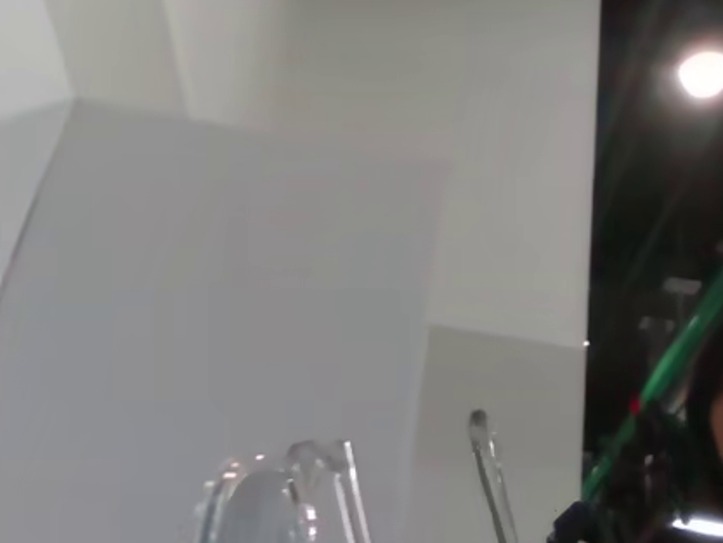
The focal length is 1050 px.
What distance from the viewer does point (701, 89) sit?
4.237m

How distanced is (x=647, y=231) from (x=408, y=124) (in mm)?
2909

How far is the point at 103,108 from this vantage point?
1111mm

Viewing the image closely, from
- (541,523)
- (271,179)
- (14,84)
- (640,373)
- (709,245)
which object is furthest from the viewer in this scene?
(640,373)

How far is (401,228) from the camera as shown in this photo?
3.471ft

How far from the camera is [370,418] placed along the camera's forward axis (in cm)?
95.3

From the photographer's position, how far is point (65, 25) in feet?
3.781

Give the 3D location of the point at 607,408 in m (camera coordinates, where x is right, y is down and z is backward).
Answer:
(1.459, 0.815, -6.355)

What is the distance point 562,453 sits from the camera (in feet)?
6.886

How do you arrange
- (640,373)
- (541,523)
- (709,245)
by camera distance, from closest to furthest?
(541,523)
(709,245)
(640,373)

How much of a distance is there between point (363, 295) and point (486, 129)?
5.126ft

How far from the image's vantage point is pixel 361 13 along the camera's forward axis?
2681 millimetres

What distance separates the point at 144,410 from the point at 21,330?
5.58 inches

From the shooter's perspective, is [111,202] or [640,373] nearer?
[111,202]

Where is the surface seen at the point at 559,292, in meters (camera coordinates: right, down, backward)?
(0.423, 0.045, -2.282)

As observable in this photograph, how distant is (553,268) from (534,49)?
0.641 m

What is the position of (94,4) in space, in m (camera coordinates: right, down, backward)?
(-0.318, -0.319, -1.254)

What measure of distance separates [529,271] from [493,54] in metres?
0.628

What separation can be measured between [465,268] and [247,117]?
1.879 ft

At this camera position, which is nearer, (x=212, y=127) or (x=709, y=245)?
(x=212, y=127)

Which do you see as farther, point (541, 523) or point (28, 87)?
point (541, 523)

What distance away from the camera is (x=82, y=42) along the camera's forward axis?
47.71 inches

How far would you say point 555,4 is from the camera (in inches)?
107.66
